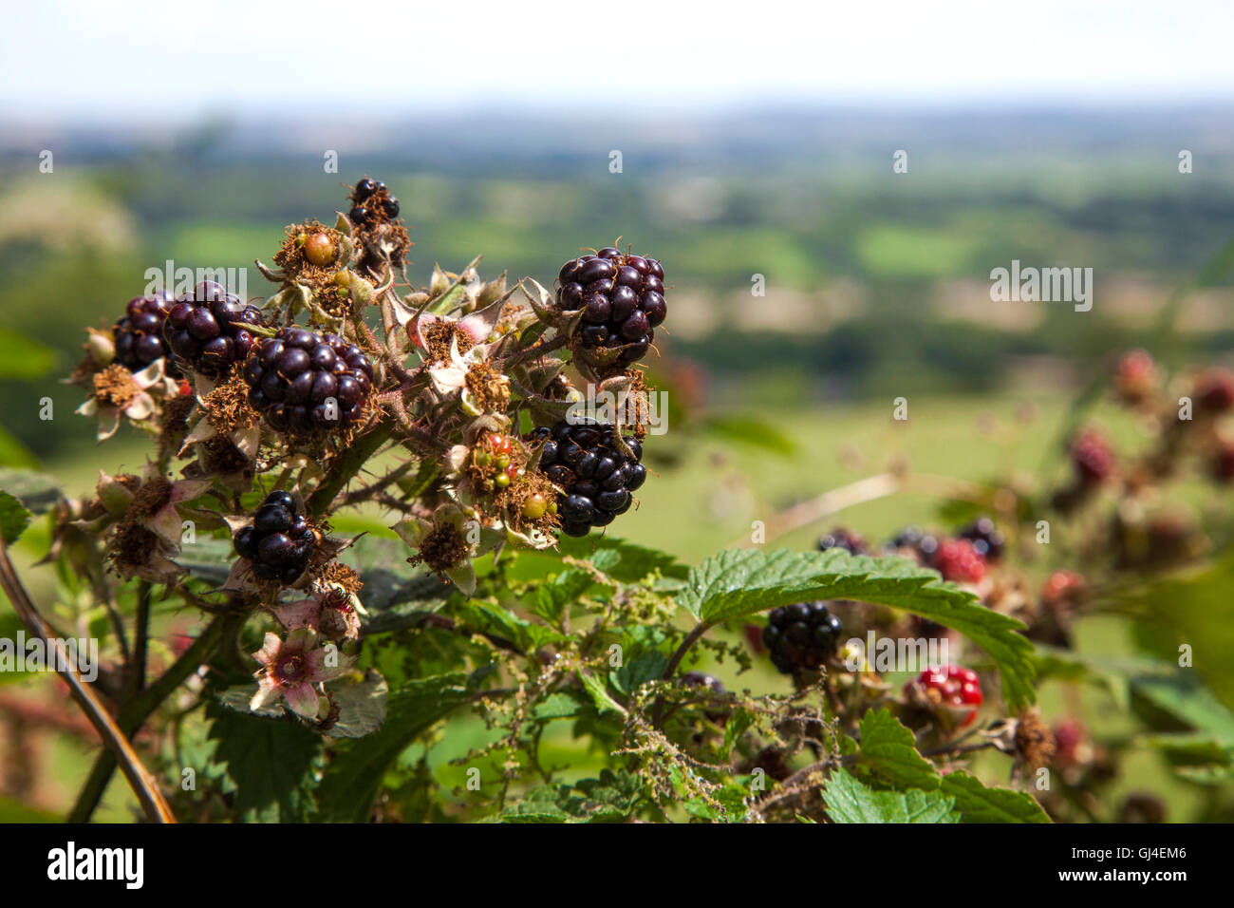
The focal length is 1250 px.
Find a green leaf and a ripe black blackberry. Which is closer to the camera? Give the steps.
Green leaf: at (863, 583), depth ≈ 21.4 cm
Ripe black blackberry: at (308, 381), depth ≈ 18.7 cm
Comparison: 18.7 < 21.4
Answer: ripe black blackberry
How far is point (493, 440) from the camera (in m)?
0.195
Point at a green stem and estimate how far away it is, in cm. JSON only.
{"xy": [143, 713], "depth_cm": 21.8}
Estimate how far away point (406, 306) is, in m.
0.209
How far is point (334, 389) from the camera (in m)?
0.188
